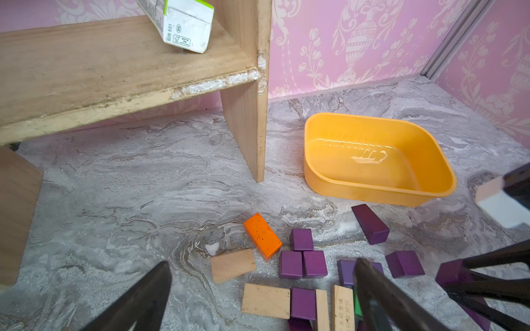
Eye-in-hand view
For the orange block at (x=262, y=235), what's the left/right correction for the gripper?
Answer:
0.001 m left, more or less.
Is the gripper going to be short of the orange block at (x=262, y=235) even after moving 0.06 m in the direction it points? Return a boolean.
Answer:
true
